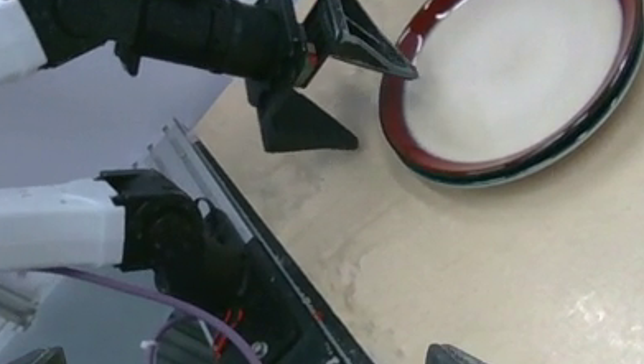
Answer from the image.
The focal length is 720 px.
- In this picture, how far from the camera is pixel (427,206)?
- I'd estimate 21.8 inches.
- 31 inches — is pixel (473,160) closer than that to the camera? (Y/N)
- Y.
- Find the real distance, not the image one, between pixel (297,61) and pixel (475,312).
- It's about 8.4 inches.
